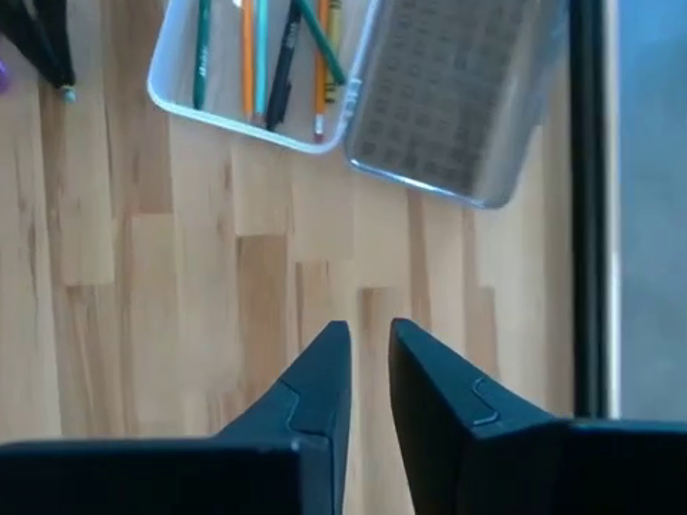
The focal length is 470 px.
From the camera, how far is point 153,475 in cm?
3.4

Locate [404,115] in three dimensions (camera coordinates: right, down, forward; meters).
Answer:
(0.047, -0.111, 0.363)

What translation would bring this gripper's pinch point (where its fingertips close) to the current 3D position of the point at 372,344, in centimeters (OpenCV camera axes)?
(1.8, 5.0, 25.8)

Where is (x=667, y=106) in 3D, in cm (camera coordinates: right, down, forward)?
(93.3, -43.6, 136.9)

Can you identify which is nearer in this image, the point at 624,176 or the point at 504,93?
the point at 504,93

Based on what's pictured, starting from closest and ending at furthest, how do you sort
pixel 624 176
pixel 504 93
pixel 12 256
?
pixel 12 256, pixel 504 93, pixel 624 176

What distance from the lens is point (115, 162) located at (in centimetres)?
32.6

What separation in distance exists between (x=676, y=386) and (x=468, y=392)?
1698mm

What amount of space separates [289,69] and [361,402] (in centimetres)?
26.3

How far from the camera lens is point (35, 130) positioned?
31.5 centimetres

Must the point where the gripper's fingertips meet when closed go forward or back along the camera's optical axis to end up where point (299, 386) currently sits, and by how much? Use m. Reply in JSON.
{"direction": "back", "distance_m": 0.039}

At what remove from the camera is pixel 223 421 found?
0.348 meters

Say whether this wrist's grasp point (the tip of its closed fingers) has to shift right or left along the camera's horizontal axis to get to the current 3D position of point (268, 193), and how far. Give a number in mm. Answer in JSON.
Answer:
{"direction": "left", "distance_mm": 62}

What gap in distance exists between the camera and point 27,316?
0.318 m

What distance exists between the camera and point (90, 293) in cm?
32.6

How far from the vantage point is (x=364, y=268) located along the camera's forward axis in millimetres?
364

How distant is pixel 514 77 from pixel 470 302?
0.184 m

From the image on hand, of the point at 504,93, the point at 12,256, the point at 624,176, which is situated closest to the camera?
the point at 12,256

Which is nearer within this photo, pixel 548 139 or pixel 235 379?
pixel 235 379

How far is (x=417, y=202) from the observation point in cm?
37.0

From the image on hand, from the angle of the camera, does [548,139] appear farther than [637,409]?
No

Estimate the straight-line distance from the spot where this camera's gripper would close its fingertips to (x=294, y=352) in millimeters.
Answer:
256

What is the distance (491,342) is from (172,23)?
13.74 inches

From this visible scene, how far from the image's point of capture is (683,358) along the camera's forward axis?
55.65 inches

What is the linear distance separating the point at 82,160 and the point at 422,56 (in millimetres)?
268

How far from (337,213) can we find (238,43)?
0.480ft

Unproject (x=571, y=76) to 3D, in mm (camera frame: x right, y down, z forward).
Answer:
(188, -149, 389)
